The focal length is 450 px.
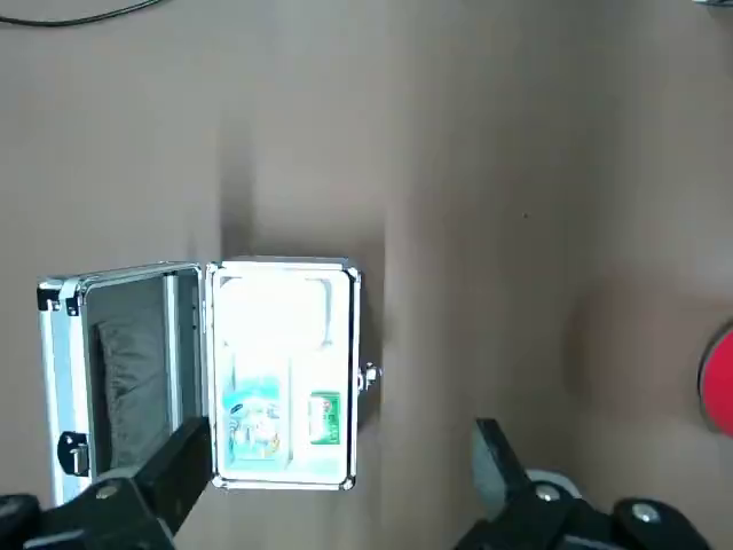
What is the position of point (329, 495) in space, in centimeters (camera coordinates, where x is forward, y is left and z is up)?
(62.2, 5.5, -30.1)

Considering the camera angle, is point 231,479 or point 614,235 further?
point 614,235

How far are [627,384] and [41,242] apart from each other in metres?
0.81

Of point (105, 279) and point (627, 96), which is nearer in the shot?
point (105, 279)

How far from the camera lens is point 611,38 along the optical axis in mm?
553

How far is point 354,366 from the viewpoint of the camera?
1.560 feet

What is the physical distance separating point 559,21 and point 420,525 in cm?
69.7

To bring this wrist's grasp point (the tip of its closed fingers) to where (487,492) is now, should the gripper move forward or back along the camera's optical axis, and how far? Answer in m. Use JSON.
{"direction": "back", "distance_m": 0.031}

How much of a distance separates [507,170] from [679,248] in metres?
0.26

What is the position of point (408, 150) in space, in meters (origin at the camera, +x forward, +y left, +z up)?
(0.566, -0.051, 0.167)

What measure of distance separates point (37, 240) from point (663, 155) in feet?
2.69

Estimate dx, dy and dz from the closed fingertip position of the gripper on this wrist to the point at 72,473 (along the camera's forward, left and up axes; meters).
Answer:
(0.159, 0.203, -0.087)

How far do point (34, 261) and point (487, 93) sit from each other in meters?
0.62

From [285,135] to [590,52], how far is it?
0.40 m

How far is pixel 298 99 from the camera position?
0.56 meters

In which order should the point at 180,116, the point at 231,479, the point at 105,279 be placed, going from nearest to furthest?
the point at 105,279, the point at 231,479, the point at 180,116

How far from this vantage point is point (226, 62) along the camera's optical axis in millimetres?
550

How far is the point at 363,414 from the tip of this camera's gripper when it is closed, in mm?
470

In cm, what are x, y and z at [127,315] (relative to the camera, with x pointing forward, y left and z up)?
(39.1, 21.3, -3.0)

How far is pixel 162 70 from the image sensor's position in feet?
1.81

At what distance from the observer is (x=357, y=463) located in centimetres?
61.6

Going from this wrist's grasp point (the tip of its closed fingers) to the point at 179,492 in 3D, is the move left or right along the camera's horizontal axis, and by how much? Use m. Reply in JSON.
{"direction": "left", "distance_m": 0.043}

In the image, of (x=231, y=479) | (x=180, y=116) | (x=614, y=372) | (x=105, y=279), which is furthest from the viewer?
(x=614, y=372)

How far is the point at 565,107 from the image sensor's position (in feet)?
1.84

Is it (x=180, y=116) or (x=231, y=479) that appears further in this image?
(x=180, y=116)

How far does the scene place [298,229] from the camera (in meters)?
0.58

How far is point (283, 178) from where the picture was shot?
0.57m
